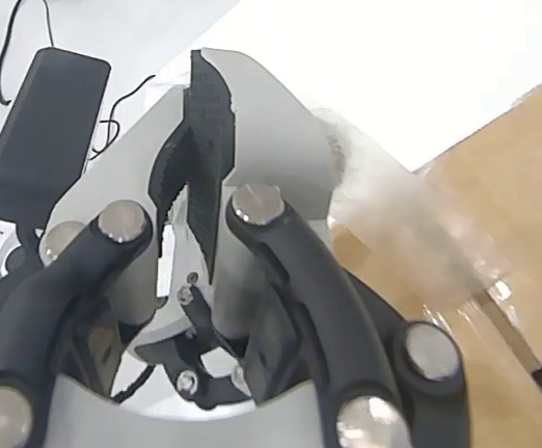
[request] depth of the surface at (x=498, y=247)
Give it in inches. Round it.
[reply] 12 in
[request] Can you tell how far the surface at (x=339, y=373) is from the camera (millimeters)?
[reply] 71 mm
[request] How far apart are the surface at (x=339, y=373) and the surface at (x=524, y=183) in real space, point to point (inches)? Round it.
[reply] 10 in
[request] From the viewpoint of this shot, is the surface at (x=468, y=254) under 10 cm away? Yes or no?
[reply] No
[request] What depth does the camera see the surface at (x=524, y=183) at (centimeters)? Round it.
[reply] 29 cm
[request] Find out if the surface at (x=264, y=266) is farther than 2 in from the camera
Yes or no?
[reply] Yes
